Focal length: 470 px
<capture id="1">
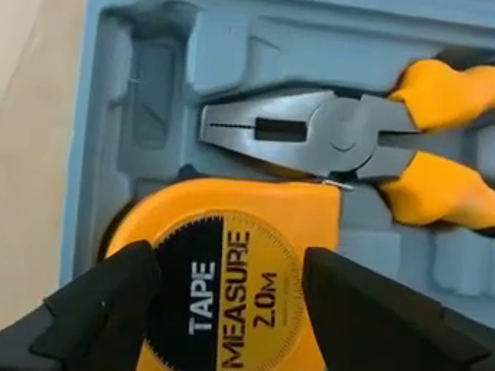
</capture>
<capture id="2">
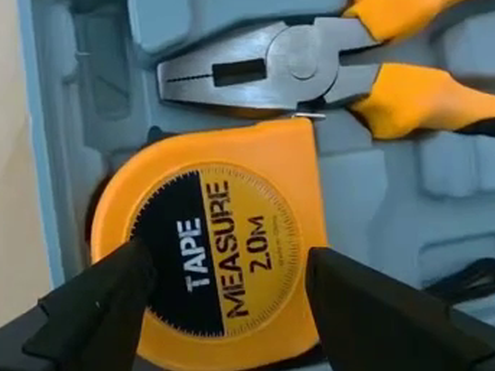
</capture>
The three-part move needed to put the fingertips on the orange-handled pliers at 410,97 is 1.8 inches right, 1.4 inches up and 0.9 inches forward.
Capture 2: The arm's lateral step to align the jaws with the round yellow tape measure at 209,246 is 0.2 inches left.
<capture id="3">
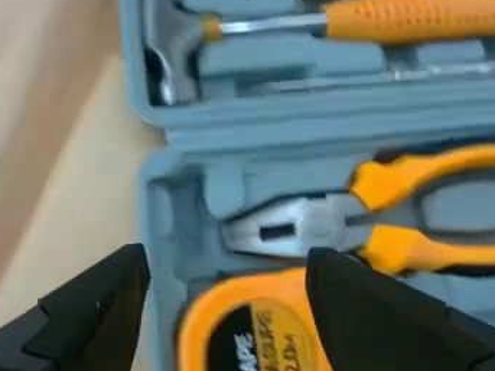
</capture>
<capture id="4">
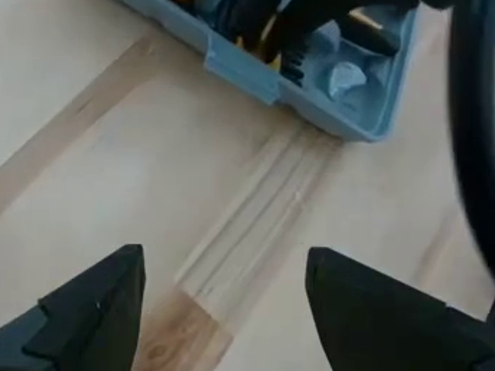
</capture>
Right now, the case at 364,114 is 8.1 inches from the gripper tips.
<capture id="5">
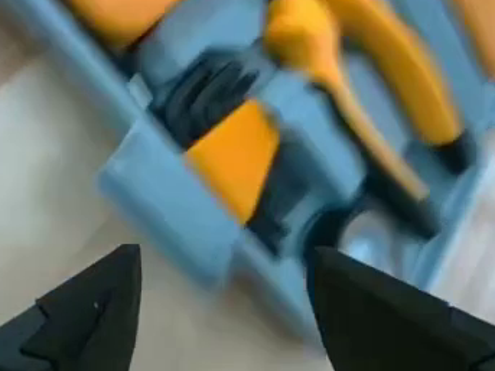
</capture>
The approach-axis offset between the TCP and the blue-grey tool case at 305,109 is 2.0 inches.
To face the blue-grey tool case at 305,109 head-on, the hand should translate 1.0 inches right and 1.1 inches up.
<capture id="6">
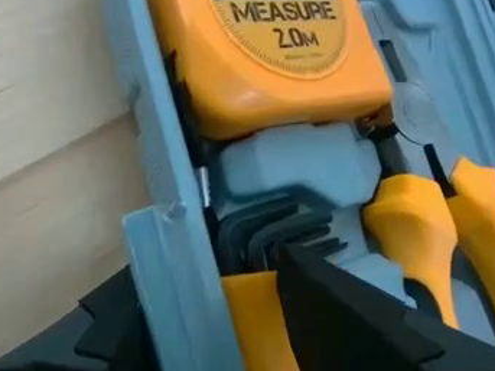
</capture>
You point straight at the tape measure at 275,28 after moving 0.3 inches right and 2.1 inches up.
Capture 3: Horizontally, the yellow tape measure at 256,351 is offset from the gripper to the right.
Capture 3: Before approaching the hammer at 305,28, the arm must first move 1.6 inches right and 2.0 inches up.
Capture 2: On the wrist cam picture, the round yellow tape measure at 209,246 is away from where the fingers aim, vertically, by 0.2 inches up.
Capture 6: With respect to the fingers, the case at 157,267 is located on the left.
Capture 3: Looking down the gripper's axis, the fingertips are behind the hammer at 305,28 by 4.8 inches.
